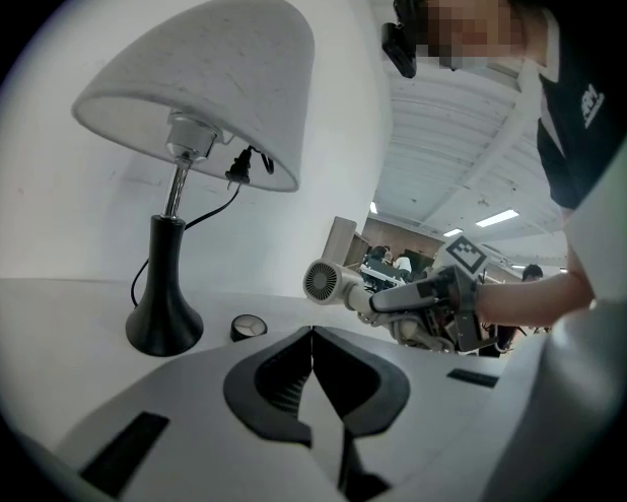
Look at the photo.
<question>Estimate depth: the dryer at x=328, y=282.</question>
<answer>About 8.8 inches.</answer>
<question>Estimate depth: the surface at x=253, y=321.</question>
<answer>About 7.9 inches.</answer>
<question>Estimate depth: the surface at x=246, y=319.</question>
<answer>About 7.8 inches.</answer>
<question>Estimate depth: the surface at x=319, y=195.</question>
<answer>About 25.6 inches.</answer>
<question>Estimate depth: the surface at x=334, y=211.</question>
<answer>About 33.7 inches.</answer>
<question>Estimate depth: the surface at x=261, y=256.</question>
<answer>About 18.4 inches.</answer>
